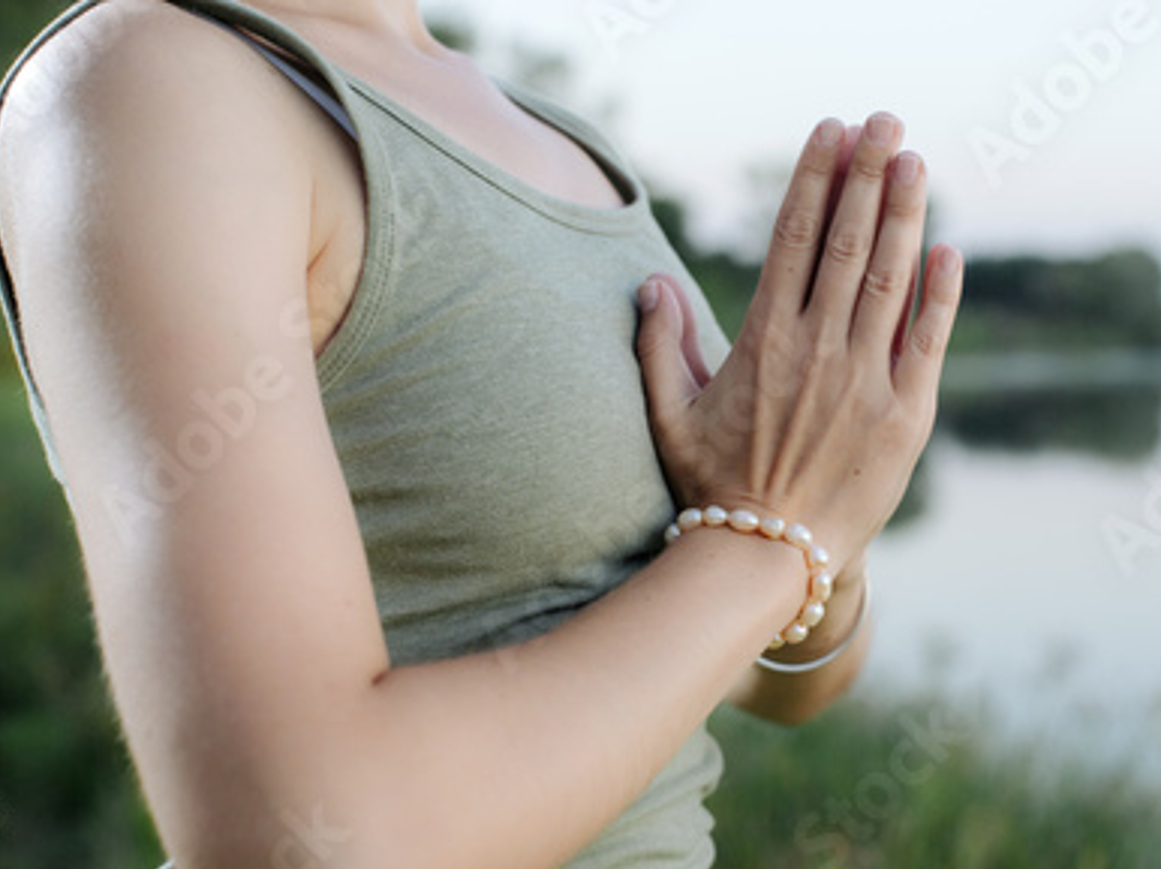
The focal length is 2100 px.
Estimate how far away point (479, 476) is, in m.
0.77
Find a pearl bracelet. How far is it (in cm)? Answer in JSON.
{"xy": [777, 533], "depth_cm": 78.7}
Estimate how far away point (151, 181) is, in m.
0.66
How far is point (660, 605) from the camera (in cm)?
73.3
